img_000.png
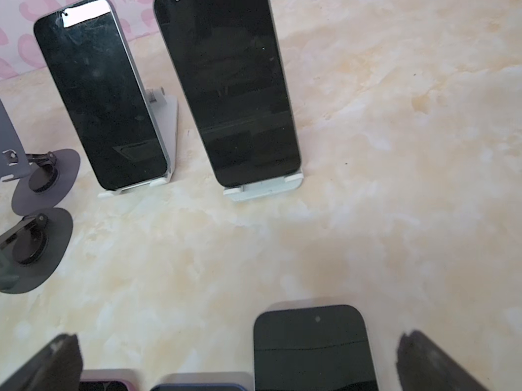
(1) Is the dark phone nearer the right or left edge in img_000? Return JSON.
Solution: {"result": "left"}
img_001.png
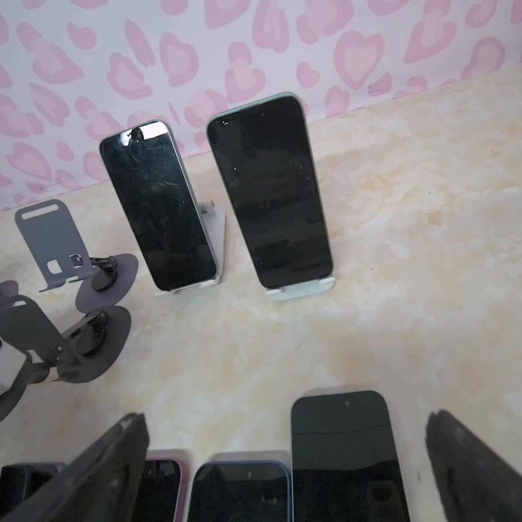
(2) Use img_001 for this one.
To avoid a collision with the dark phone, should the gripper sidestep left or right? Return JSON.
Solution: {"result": "left"}
